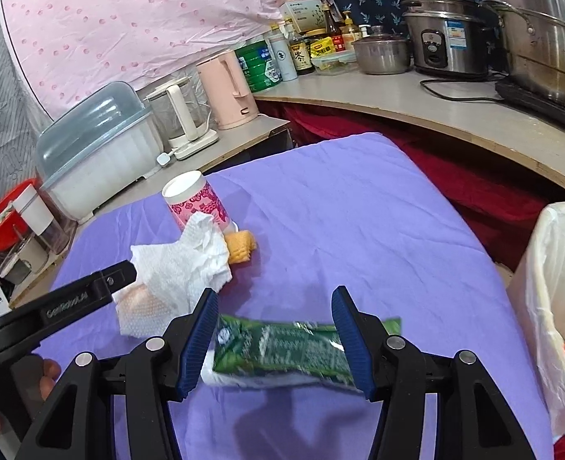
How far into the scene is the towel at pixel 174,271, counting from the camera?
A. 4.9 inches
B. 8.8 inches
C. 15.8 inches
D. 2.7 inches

B.

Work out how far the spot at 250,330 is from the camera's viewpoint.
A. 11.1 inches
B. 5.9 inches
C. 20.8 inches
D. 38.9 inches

B.

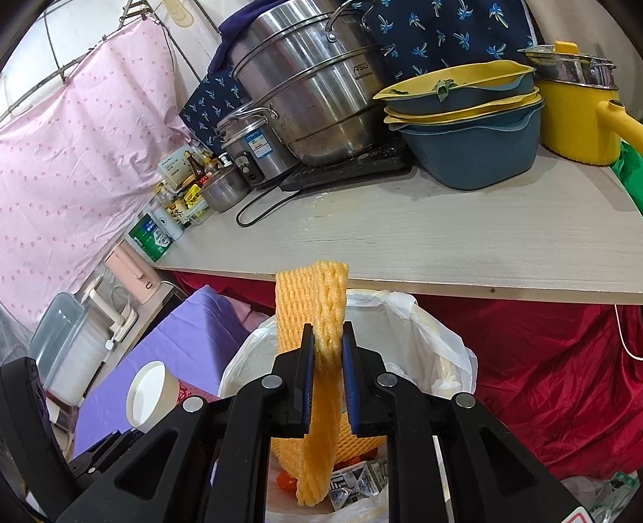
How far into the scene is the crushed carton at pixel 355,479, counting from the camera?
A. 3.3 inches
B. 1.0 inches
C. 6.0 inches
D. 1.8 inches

C.

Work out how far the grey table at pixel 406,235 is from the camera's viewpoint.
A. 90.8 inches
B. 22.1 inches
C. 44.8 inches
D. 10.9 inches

D.

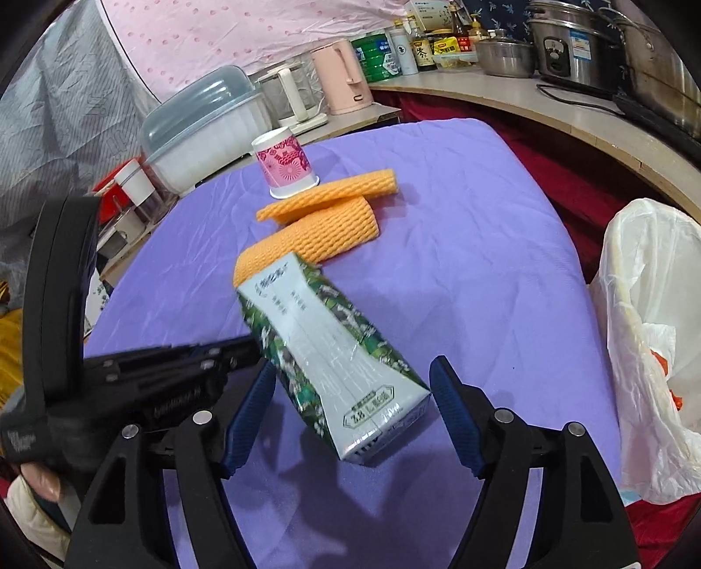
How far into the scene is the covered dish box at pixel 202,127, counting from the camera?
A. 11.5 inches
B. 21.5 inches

B.

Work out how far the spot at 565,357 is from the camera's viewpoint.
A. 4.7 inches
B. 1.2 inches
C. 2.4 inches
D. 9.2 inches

A.

